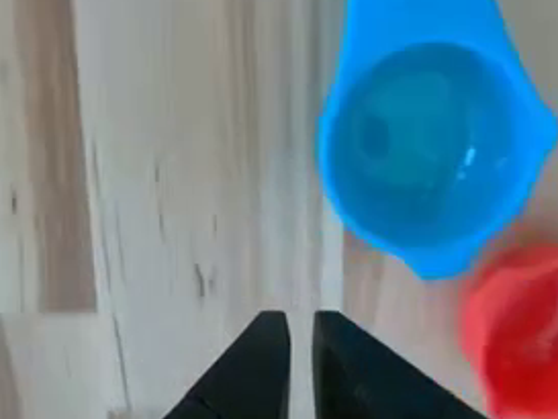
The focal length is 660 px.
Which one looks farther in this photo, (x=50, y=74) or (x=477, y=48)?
(x=50, y=74)

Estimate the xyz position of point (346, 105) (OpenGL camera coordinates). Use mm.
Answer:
(20, 31, -199)

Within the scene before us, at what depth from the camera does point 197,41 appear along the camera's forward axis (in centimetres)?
21.4

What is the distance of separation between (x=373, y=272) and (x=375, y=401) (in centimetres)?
16.8

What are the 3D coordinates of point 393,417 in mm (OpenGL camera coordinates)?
(12, -22, -70)

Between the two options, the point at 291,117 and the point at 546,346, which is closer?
the point at 291,117

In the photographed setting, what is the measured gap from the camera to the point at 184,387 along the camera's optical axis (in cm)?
24.4

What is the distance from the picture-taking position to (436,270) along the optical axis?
207 millimetres

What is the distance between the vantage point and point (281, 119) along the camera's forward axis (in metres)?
0.224

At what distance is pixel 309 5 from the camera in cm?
21.5

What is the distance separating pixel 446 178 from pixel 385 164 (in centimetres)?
2.1

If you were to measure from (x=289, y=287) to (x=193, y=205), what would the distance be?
0.046m

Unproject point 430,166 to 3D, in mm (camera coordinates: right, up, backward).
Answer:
(51, 14, -227)

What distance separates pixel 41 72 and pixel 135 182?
0.047 meters

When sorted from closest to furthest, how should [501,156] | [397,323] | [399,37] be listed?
[399,37] → [501,156] → [397,323]

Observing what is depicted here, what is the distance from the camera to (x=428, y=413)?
0.233 ft

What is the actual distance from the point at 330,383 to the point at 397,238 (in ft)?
0.398

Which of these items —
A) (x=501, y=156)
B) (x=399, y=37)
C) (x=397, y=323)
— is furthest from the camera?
(x=397, y=323)

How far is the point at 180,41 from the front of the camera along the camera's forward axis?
0.214m

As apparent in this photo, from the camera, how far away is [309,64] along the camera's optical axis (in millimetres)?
220

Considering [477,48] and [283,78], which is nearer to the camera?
[477,48]

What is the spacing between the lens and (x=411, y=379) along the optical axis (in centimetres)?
8.0

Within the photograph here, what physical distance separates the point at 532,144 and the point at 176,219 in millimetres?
116
